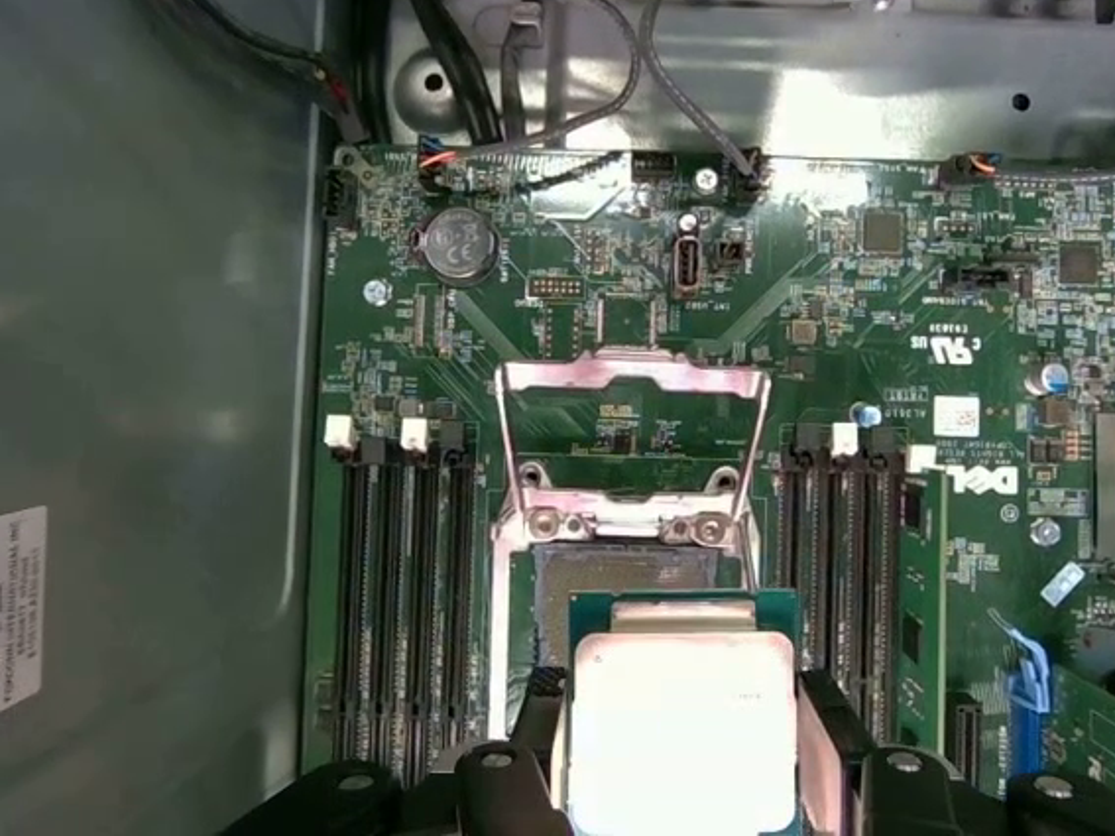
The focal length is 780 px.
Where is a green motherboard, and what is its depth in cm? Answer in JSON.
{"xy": [958, 329], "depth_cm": 22.6}
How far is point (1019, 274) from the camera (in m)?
0.226
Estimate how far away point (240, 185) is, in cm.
18.3
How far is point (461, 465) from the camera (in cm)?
22.0
